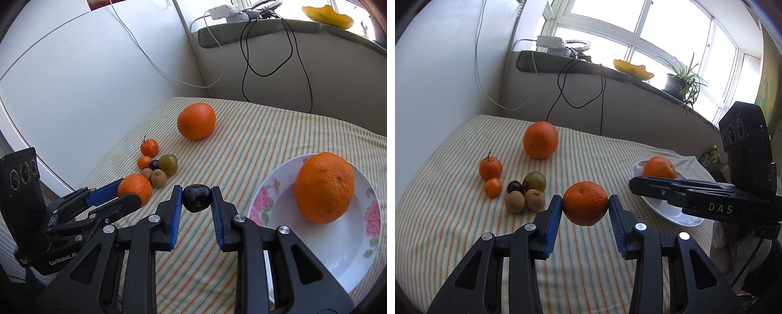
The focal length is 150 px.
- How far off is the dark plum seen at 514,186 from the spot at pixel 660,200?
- 24.7 cm
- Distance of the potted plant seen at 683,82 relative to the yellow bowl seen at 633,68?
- 24.4 cm
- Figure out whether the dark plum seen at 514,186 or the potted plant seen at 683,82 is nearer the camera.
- the dark plum
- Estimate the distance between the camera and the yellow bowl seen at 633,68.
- 47.4 cm
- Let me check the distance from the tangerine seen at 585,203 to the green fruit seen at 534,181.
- 10.3 cm
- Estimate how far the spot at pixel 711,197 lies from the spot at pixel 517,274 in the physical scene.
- 11.5 cm
